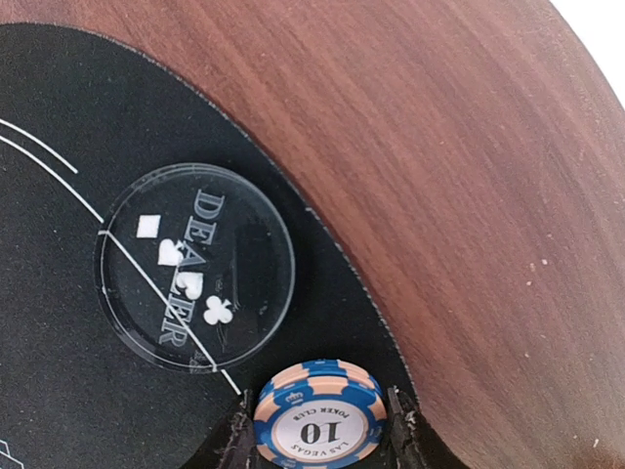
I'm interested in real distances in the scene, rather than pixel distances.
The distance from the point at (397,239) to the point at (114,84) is 113 millimeters.
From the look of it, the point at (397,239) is 108 millimeters from the camera.
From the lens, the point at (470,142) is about 115 millimeters away.
